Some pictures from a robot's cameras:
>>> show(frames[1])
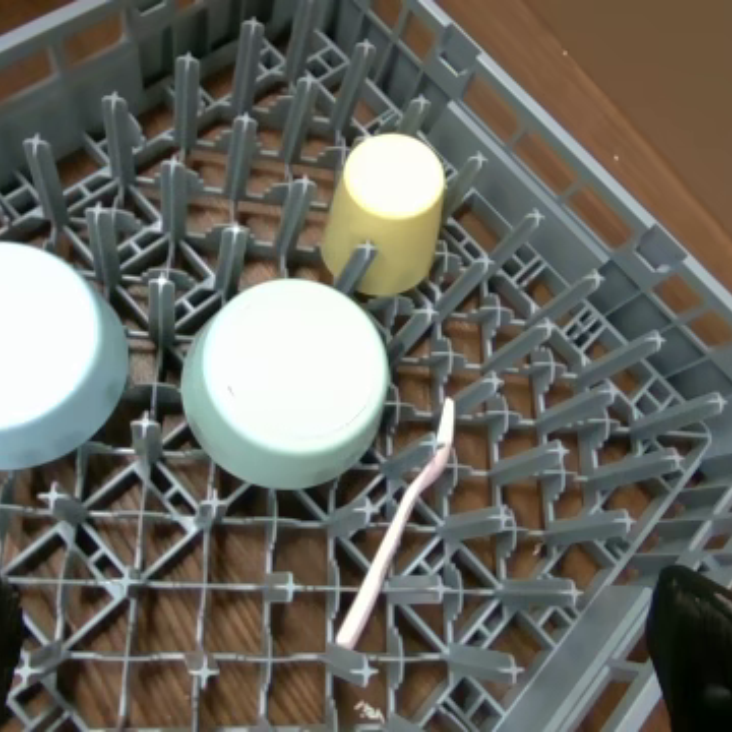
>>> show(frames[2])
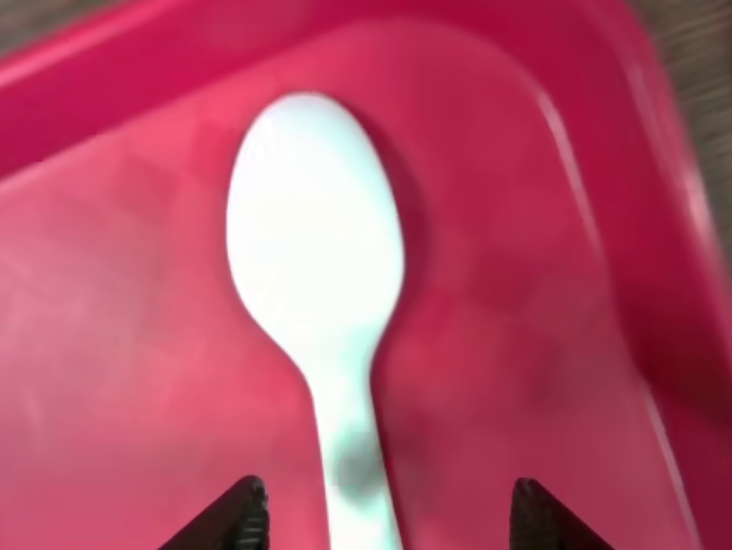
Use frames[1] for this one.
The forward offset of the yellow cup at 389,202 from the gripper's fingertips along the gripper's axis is 30.2 cm.
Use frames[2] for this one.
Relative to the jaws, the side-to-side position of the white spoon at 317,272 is 1.4 cm left.
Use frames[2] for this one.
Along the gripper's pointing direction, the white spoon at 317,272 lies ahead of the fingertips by 2.9 cm.
